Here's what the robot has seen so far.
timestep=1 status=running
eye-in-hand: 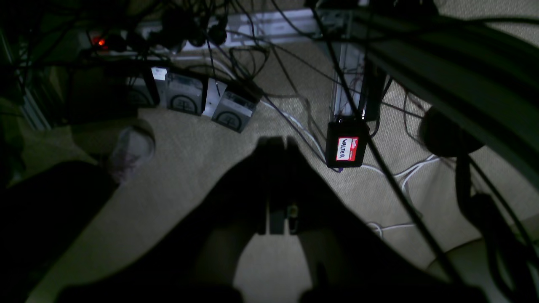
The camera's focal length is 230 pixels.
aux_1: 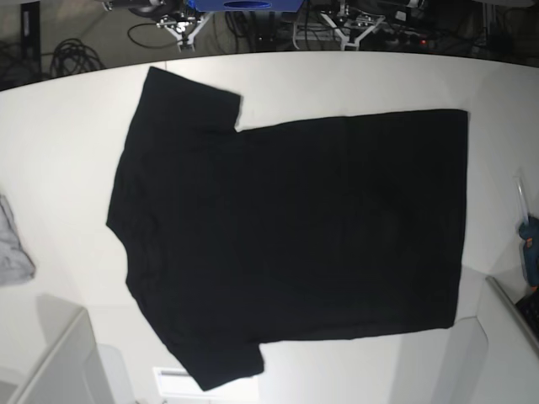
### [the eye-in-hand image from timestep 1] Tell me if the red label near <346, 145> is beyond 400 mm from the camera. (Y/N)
Y

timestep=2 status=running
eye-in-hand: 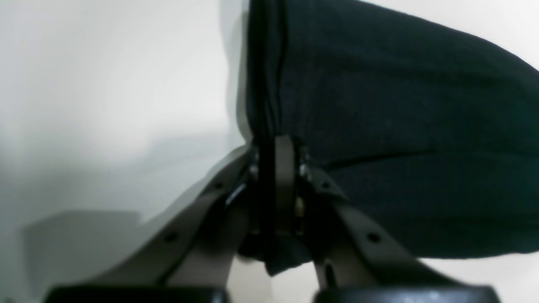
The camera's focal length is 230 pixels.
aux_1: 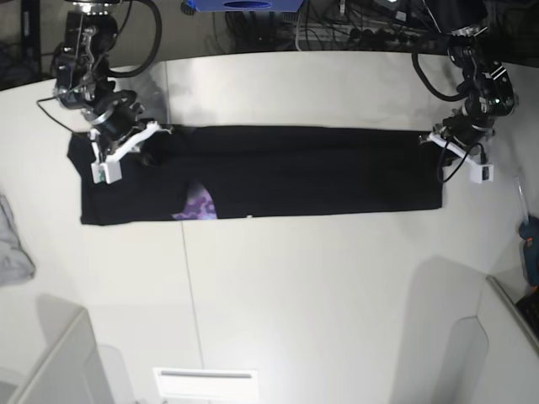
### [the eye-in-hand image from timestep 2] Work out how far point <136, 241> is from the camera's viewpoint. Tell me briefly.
I'd estimate 116 mm.

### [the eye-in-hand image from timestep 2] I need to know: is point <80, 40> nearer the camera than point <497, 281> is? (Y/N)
Y

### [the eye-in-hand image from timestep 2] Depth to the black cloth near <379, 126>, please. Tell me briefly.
Close to 136 mm.

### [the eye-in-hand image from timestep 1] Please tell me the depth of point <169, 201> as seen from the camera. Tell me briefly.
830 mm or so.

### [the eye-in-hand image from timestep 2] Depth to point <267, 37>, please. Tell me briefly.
126 mm, roughly.

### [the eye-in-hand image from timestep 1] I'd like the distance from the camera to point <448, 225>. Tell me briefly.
Somewhere near 866 mm.

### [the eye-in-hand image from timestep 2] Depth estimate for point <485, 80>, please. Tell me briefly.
That's 148 mm.

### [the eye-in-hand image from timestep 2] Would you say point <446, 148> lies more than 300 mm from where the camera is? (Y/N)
N

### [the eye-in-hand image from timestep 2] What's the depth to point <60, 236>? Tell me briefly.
That's 110 mm.

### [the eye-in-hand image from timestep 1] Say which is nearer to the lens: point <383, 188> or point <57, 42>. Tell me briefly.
Point <57, 42> is in front.

